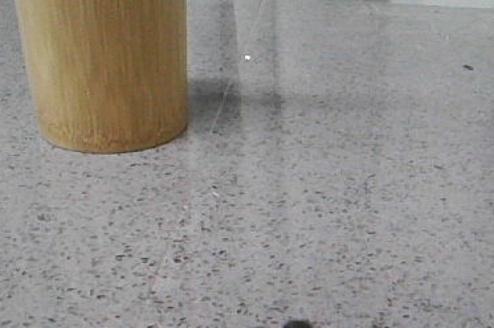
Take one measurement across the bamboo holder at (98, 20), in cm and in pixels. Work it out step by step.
Physical size: about 7.8 cm
Edge pixels: (17, 23), (186, 23)
Size in the image = 186 - 17 = 169 px
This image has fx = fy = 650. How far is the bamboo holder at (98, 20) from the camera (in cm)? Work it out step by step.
Distance = focal length * physical size / size in the image = 650 * 7.8 / 169 = 30.0 cm
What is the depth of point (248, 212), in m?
0.286
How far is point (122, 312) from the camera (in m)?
0.225
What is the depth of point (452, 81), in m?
0.451
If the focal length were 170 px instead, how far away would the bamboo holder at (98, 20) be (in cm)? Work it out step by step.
Distance = focal length * physical size / size in the image = 170 * 7.8 / 169 = 7.8 cm
